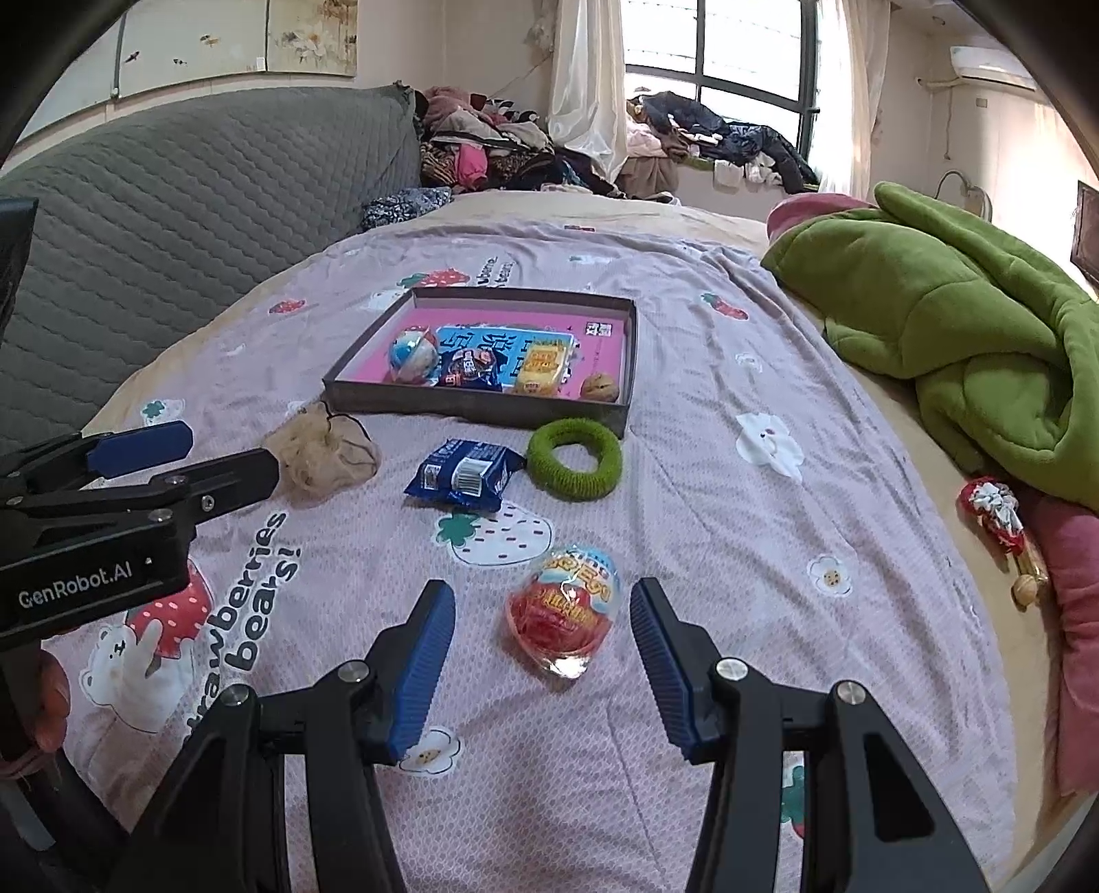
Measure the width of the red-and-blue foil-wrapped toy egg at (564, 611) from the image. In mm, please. 48
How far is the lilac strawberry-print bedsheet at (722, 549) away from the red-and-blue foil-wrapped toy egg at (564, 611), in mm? 130
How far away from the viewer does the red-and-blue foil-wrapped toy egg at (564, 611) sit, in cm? 19
